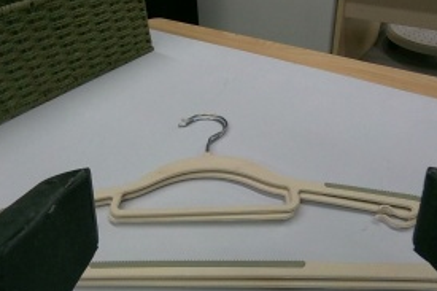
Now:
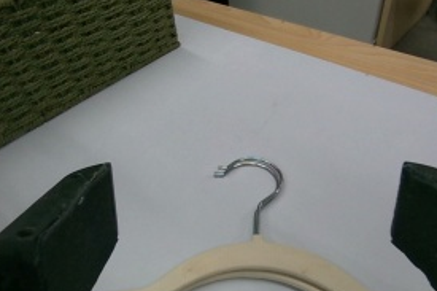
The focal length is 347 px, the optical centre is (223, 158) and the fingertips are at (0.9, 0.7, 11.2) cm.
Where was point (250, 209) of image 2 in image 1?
[204, 143]
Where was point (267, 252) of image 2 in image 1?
[214, 160]
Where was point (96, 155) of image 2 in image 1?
[88, 118]
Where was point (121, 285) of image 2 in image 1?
[111, 187]
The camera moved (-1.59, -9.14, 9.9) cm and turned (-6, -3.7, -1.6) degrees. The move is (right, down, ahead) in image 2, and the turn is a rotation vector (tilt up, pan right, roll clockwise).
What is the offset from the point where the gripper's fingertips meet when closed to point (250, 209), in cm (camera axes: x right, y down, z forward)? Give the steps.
Same point in image 1: (204, 143)
Lens distortion: small
Corrected for the turn = (204, 143) rotated by (6, 3.7, 1.6) degrees = (227, 106)
Shift in y = 106 - 209 = -103 px
Pixels from centre = 106 - 158 = -52 px
Depth = (focal length · move down - pixels from centre · move ahead) / shift = (347 · (-9.14) - (-52) · 9.9) / (-103) = (-3171.58 - (-514.8)) / (-103) = -2656.78 / (-103) = 25.8 cm
Right of the camera = (x - centre x) · depth / focal length = (250 - 223) · 25.8 / 347 = 2.0 cm
Down from the camera = (y - centre y) · depth / focal length = (209 - 158) · 25.8 / 347 = 3.8 cm
Offset = (right, down, depth) - fingertips = (2.0, 3.8, 25.8) - (0.9, 0.7, 11.2) = (1.1, 3.1, 14.6) cm
Between the fingers? no
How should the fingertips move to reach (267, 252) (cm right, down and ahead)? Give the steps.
Same point in image 1: (214, 160)
Lens distortion: small
Corrected for the turn = (214, 160) rotated by (6, 3.7, 1.6) degrees = (237, 124)
Shift in y = 124 - 252 = -128 px
Pixels from centre = 124 - 158 = -34 px
Depth = (focal length · move down - pixels from centre · move ahead) / shift = (347 · (-9.14) - (-34) · 9.9) / (-128) = (-3171.58 - (-336.6)) / (-128) = -2834.98 / (-128) = 22.1 cm
Right of the camera = (x - centre x) · depth / focal length = (267 - 223) · 22.1 / 347 = 2.8 cm
Down from the camera = (y - centre y) · depth / focal length = (252 - 158) · 22.1 / 347 = 6.0 cm
Offset = (right, down, depth) - fingertips = (2.8, 6.0, 22.1) - (0.9, 0.7, 11.2) = (1.9, 5.3, 10.9) cm
Between the fingers? no
